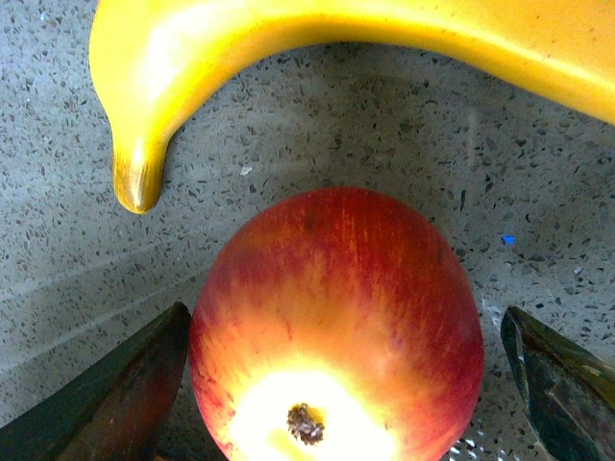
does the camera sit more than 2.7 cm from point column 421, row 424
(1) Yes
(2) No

1

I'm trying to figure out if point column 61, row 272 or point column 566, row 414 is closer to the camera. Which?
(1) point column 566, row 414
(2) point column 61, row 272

1

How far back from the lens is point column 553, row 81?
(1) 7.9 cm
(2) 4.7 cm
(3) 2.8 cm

1

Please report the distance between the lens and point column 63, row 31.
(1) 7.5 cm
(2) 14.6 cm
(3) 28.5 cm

2

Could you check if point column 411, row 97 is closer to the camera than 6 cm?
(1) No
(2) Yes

1

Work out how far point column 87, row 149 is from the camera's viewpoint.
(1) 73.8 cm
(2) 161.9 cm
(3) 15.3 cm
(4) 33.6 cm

3

